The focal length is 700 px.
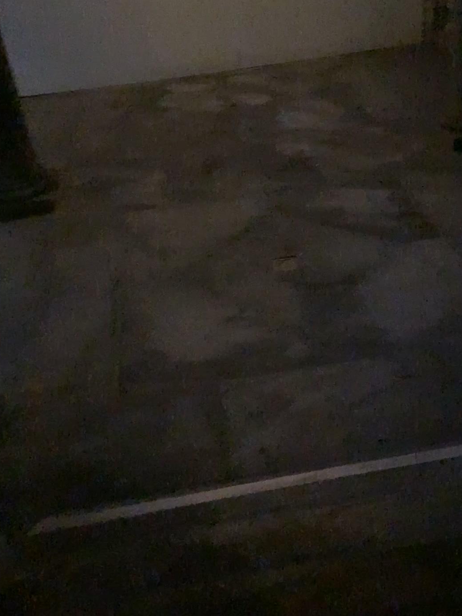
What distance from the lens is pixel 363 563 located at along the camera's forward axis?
2.01 m

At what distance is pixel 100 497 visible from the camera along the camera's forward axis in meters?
2.80

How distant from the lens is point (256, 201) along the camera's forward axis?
4.88m

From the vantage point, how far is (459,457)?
8.41 ft

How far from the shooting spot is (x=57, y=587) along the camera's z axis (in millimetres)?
2137

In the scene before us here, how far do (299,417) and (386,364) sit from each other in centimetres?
53

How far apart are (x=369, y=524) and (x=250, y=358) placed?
4.53 feet

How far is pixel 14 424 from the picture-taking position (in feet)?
10.8

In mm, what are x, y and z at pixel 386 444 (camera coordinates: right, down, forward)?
(627, 549, 2870)

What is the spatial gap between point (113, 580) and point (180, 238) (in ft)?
8.86

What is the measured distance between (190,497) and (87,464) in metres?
0.68

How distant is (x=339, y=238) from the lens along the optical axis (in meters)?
4.34

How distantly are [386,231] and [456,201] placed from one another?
59 cm

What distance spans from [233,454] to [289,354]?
691 millimetres

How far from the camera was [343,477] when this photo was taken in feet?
8.47

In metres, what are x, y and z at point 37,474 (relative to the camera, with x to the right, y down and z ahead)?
(-0.80, 0.69, 3.03)

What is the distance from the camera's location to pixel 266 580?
1.96m

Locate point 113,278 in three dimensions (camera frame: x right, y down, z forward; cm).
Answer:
(-70, -18, 426)
